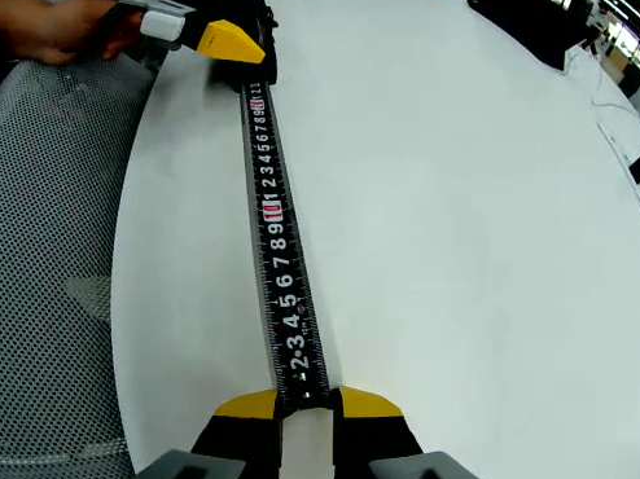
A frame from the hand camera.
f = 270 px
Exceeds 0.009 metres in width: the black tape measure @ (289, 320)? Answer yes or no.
Yes

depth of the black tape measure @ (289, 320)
~119 millimetres

